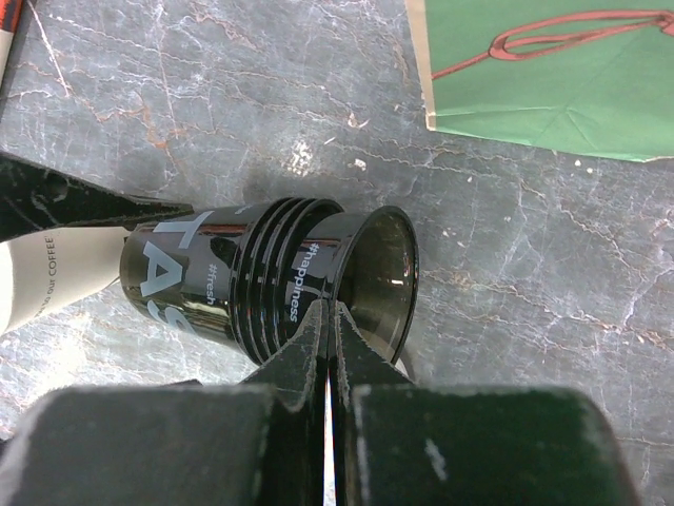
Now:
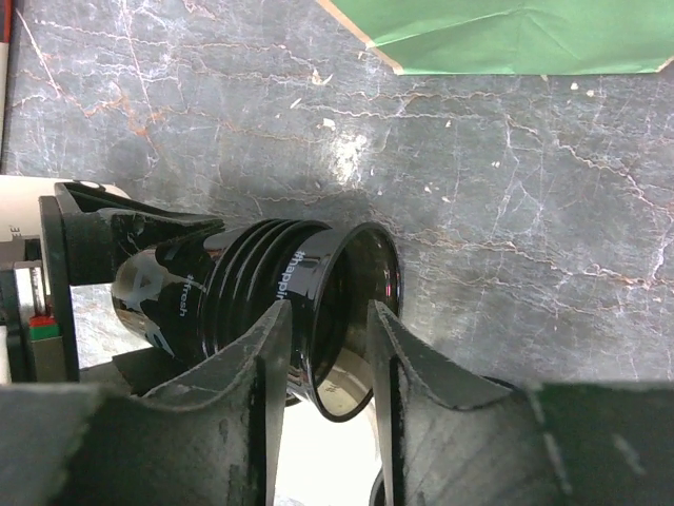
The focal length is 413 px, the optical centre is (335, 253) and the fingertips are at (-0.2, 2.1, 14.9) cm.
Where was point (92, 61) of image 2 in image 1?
[113, 67]
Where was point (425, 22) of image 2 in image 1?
[485, 105]
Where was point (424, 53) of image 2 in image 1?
[464, 120]
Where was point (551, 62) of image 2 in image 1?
[568, 144]
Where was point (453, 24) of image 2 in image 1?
[506, 109]
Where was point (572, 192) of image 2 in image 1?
[568, 249]
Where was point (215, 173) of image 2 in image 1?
[238, 195]
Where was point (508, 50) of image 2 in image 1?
[536, 130]
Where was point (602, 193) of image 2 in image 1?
[592, 252]
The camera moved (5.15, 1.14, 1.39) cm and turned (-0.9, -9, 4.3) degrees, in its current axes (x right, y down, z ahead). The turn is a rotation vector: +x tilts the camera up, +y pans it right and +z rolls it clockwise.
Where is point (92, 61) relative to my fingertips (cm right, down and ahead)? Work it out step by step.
In image 1: (113, 67)
Lens distortion: small
Without the rotation = (113, 67) rotated by (0.9, 9, -4.3) degrees = (177, 86)
Shift in x = 177 - 92 = 85 px
Pixels from centre = 177 - 335 = -158 px
Depth = (focal length × move right - pixels from centre × move ahead) / shift = (413 × 5.15 - (-158) × 1.39) / 85 = (2126.95 - (-219.62)) / 85 = 2346.57 / 85 = 27.6 cm
Right of the camera ≈ -16.5 cm
Down from the camera ≈ -13.0 cm
Offset = (right, down, depth) - fingertips = (-16.5, -13.0, 27.6) - (-0.2, 2.1, 14.9) = (-16.3, -15.1, 12.7) cm
Between the fingers? no
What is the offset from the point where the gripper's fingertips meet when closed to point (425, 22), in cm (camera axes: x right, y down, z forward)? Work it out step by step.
In image 1: (485, 105)
Lens distortion: small
Without the rotation = (485, 105) rotated by (0.9, 9, -4.3) degrees = (552, 72)
Shift in x = 552 - 425 = 127 px
Pixels from centre = 552 - 335 = 217 px
Depth = (focal length × move right - pixels from centre × move ahead) / shift = (413 × 5.15 - 217 × 1.39) / 127 = (2126.95 - 301.63) / 127 = 1825.32 / 127 = 14.4 cm
Right of the camera = (x - centre x) × depth / focal length = (425 - 335) × 14.4 / 413 = 3.1 cm
Down from the camera = (y - centre y) × depth / focal length = (22 - 253) × 14.4 / 413 = -8.1 cm
Offset = (right, down, depth) - fingertips = (3.1, -8.1, 14.4) - (-0.2, 2.1, 14.9) = (3.3, -10.2, -0.5) cm
Between the fingers? no
